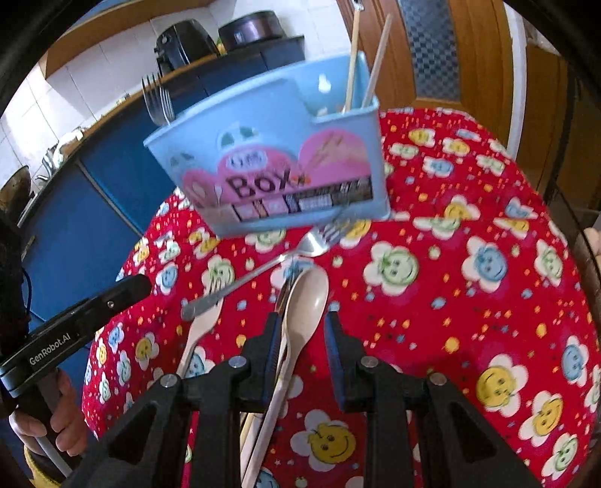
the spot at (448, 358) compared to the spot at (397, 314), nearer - the spot at (448, 358)
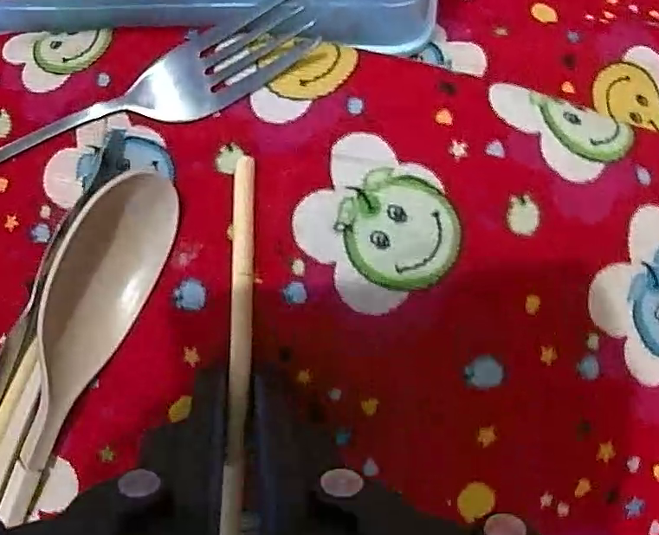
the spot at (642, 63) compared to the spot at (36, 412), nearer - the spot at (36, 412)
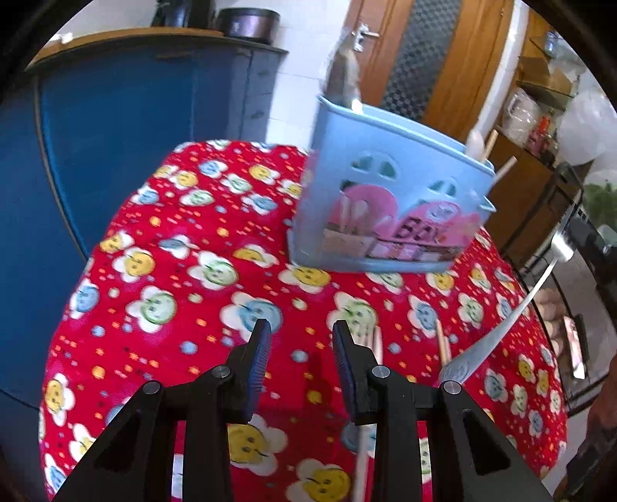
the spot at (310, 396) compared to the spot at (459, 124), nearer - the spot at (310, 396)
